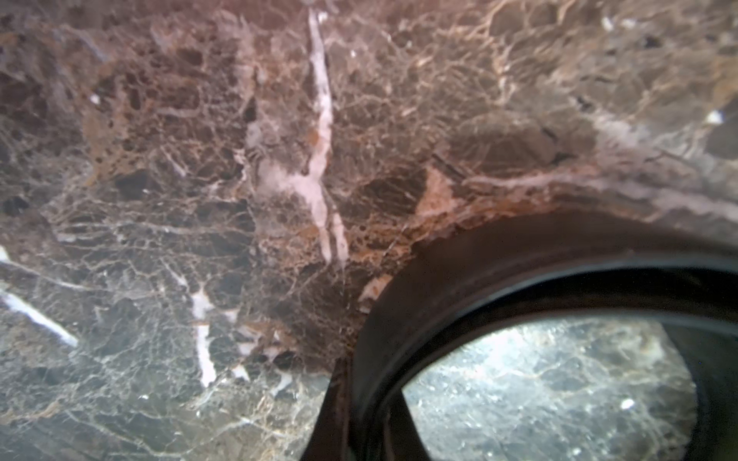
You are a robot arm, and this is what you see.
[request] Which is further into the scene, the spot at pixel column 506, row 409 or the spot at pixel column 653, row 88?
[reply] spot at pixel column 506, row 409
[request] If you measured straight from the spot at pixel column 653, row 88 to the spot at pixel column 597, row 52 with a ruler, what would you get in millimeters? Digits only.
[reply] 17
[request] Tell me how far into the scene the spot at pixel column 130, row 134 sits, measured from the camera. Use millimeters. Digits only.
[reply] 80
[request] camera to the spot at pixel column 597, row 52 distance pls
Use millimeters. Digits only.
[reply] 66
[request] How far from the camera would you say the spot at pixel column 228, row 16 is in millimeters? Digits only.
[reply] 71
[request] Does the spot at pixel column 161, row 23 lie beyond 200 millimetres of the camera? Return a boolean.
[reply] false
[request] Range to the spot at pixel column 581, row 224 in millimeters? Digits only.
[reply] 70
